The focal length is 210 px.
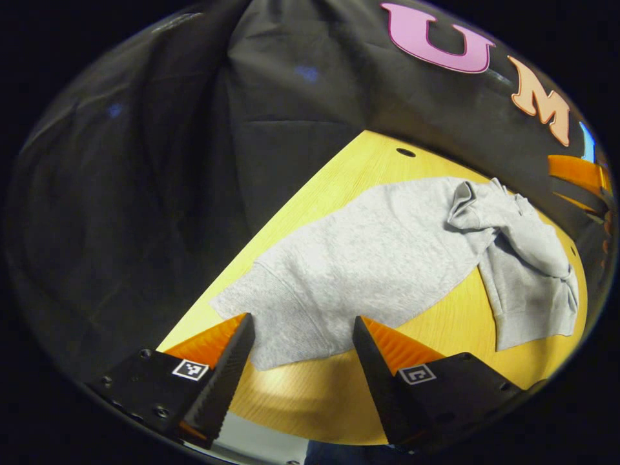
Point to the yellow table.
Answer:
(308,400)

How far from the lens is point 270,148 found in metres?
0.558

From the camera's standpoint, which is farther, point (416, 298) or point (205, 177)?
point (205, 177)

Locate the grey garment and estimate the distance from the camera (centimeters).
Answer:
[372,258], 20.7 centimeters

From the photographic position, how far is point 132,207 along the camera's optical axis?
0.280 metres

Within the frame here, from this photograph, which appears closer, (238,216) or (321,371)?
(321,371)

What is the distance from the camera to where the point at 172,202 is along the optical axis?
392 mm

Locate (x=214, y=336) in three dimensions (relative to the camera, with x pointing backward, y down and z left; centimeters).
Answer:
(-10.0, 7.0, 5.7)

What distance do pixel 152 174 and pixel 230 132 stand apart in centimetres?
28.5

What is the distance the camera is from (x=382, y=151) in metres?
0.441

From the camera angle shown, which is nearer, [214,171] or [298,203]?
[298,203]

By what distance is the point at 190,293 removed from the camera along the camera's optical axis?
0.538 meters

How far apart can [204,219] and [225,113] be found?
344mm

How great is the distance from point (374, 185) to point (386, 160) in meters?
0.131

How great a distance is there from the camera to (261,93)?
0.426m

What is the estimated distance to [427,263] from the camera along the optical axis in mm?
202

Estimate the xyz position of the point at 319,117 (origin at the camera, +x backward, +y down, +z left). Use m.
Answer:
(-0.509, -0.376, -0.028)

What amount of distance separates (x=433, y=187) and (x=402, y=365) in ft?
1.134

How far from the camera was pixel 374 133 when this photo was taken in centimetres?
54.7
